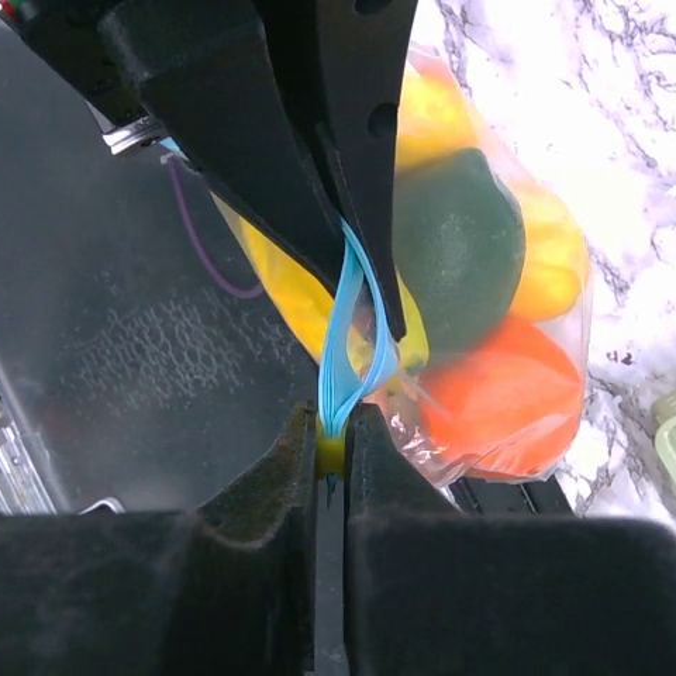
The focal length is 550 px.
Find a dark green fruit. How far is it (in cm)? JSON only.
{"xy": [458, 238], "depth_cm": 20.8}
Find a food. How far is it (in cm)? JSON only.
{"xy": [502, 407], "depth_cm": 21.3}
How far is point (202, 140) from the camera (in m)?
0.097
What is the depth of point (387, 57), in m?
0.105
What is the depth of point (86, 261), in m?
0.585
